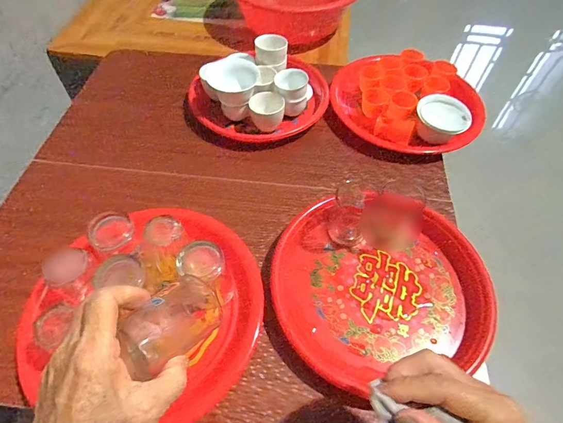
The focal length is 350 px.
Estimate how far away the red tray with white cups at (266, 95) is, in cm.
60.9
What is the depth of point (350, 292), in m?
0.409
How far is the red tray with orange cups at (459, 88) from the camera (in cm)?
59.8
